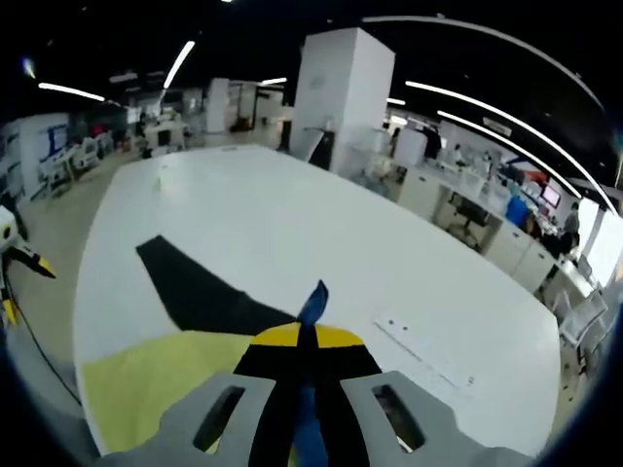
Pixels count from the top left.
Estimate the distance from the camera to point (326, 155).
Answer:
The estimated depth of point (326, 155) from the camera is 2.567 metres.
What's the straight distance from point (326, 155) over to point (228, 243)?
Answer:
In the real scene, point (326, 155) and point (228, 243) are separated by 2.374 metres, point to point.
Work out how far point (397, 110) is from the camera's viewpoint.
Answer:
Judging by eye, point (397, 110) is 5.031 metres from the camera.
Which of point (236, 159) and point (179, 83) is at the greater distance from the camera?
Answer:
Checking point (236, 159) against point (179, 83), the farther from the camera turns out to be point (179, 83).
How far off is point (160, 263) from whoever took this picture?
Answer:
The camera sees point (160, 263) at a depth of 0.385 metres.
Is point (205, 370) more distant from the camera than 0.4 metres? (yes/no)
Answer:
no
